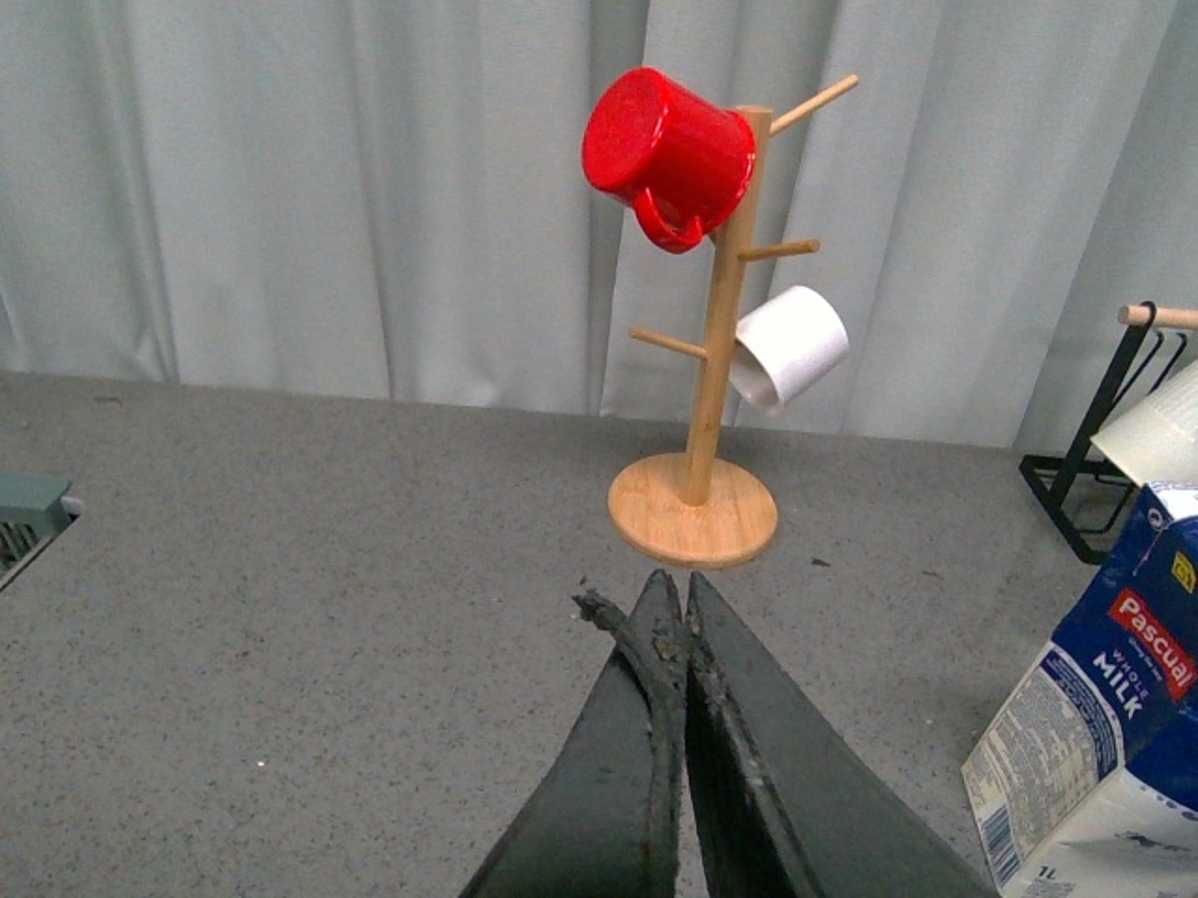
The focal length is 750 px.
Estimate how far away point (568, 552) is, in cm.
53.6
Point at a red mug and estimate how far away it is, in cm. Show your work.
Location: (665, 154)
Edge pixels: (588, 122), (739, 201)
Size in pixels = sqrt((739 - 588)**2 + (201 - 122)**2) = 170 px
Actual size ~ 9.3 cm
Distance from the camera = focal length * actual size / size in pixels = 750 * 9.3 / 170 = 41.0 cm
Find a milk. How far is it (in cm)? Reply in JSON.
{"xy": [1105, 732], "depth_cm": 30.8}
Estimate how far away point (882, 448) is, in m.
0.684
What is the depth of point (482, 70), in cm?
54.8
